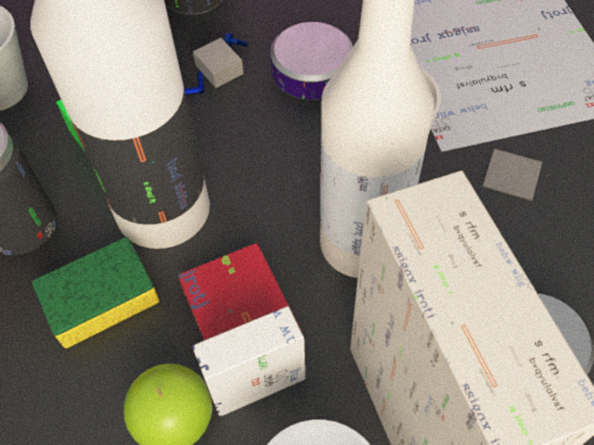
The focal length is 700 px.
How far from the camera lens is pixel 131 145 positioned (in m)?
0.511

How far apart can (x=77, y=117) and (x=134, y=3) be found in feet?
0.331

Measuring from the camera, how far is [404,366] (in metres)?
0.426

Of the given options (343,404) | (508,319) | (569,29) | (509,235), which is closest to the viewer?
(508,319)

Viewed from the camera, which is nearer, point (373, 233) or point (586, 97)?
point (373, 233)

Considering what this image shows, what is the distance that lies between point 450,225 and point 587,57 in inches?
18.40

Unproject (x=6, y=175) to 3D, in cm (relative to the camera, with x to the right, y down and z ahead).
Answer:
(-22.9, -3.7, 55.3)

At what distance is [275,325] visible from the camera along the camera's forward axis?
1.636ft

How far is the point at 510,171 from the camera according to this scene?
26.35 inches

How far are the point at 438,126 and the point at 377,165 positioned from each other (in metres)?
0.251

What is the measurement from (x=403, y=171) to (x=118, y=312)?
0.265m

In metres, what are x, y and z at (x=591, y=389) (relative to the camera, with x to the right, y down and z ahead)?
(0.140, 0.079, 0.332)

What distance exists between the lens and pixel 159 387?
1.652 ft

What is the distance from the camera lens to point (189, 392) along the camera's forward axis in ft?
1.661

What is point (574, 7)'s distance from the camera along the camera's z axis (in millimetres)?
792

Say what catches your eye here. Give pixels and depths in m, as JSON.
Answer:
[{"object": "can", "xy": [307, 58], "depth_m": 0.710}, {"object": "tile", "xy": [512, 174], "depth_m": 0.667}]

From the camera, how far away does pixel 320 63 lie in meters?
0.706

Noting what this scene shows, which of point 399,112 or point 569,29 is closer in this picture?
point 399,112
